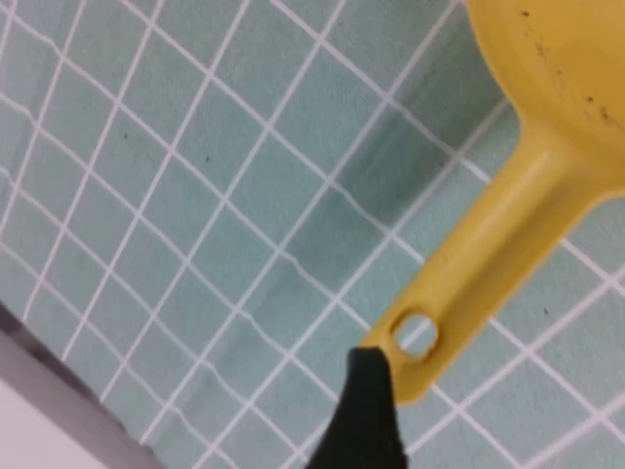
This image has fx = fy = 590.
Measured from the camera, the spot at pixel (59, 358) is 43.4 cm away.
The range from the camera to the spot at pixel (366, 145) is 28.9 cm.
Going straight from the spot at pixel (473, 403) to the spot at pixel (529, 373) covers 3.4 cm.
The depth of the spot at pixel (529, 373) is 28.8 cm.
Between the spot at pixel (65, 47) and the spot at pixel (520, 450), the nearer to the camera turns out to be the spot at pixel (520, 450).
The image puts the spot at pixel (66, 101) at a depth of 35.7 cm.
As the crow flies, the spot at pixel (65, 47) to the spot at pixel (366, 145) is 19.3 cm.
